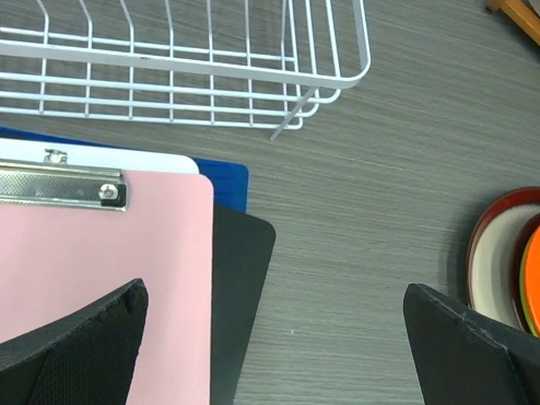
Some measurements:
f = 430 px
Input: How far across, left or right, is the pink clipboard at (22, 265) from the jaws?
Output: Left by 16.4 centimeters
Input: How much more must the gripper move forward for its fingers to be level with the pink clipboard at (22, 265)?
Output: About 8.1 centimeters
